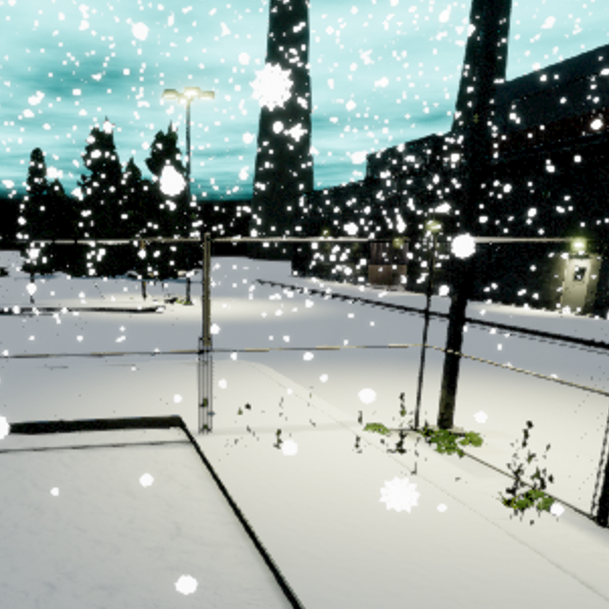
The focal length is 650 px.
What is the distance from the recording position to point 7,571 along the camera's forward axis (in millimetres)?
5282

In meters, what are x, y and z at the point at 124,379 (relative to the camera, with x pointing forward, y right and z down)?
(13.58, -3.92, 1.64)

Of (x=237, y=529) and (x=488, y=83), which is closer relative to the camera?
(x=237, y=529)

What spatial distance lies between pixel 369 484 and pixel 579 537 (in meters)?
2.26

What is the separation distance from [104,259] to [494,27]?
5332 cm

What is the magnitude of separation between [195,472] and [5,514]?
260 cm

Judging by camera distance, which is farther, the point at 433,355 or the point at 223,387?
the point at 433,355

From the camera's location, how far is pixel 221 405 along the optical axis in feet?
37.9

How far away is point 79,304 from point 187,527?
87.4 feet

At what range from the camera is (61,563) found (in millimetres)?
5532

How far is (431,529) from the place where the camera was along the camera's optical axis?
662 cm

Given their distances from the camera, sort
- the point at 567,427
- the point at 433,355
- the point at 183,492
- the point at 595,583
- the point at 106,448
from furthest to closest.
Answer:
the point at 433,355
the point at 567,427
the point at 106,448
the point at 183,492
the point at 595,583

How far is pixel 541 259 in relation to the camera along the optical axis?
35140 mm

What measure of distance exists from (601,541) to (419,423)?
466cm

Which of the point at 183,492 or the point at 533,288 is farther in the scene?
the point at 533,288

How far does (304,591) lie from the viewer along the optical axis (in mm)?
5110

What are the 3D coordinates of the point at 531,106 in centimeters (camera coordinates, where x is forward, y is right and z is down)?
(3676, 1066, -913)

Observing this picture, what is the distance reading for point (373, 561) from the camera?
5.79 m

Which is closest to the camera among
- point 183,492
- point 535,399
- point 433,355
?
point 183,492

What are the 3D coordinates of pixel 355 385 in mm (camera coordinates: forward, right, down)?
(15166, 1092, 1956)

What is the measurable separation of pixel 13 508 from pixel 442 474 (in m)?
5.27

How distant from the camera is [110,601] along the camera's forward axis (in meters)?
4.94

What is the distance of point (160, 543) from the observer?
6118 mm
